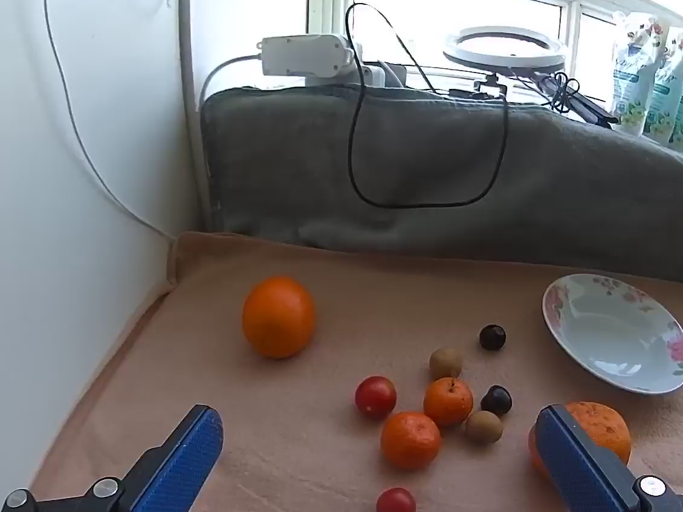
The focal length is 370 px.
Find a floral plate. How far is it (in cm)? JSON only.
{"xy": [610, 324], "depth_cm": 35.5}
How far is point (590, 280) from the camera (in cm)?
38.2
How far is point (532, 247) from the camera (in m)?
0.403
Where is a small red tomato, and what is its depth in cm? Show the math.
Location: (375, 398)
Edges: (366, 416), (385, 377)
Size in pixels = √((385 - 366)² + (416 - 377)²) = 43 px
Real size ≈ 3.2 cm
Distance from the camera = focal length × real size / size in pixels = 370 × 3.2 / 43 = 27.5 cm
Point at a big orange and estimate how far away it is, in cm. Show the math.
Location: (277, 311)
Edges: (278, 276), (278, 358)
Size in pixels = 358 - 276 = 82 px
Real size ≈ 7.0 cm
Distance from the camera = focal length × real size / size in pixels = 370 × 7.0 / 82 = 31.6 cm
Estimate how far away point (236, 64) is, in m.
0.371
